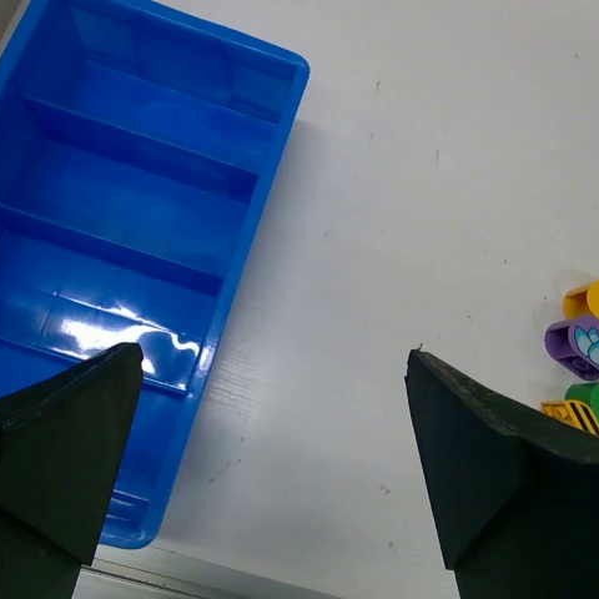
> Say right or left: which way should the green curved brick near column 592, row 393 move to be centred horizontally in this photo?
Left
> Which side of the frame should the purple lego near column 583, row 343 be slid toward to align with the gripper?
Left
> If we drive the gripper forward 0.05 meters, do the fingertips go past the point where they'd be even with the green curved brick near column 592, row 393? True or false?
False
